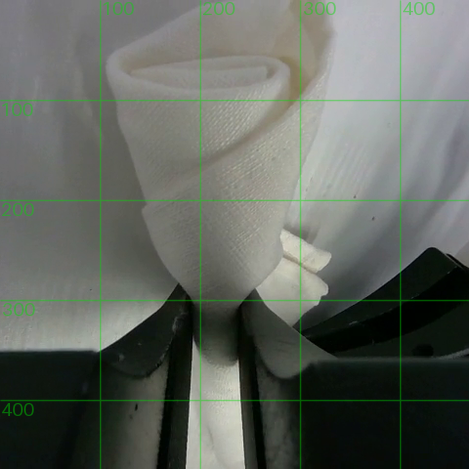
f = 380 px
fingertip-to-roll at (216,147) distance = 6.3 centimeters
